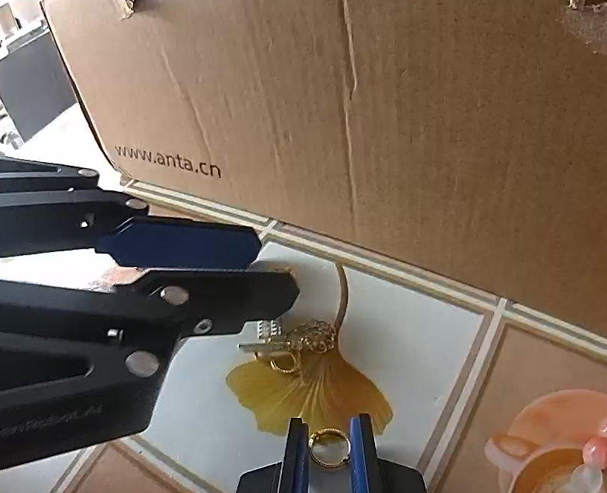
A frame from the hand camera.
[request] Range to the torn cardboard box seen at (473, 133) in mm?
[reply] 112 mm.
[request] does the charm seen at (268, 332) exceed 400 mm in distance from the camera
[reply] Nope.
[request] Does the point at (353, 210) fall at a range of less than 340 mm from the camera?
[reply] Yep.
[request] I'd like to know the distance between the point at (353, 210) and the table seen at (585, 371). In mm, please.
[reply] 96 mm.
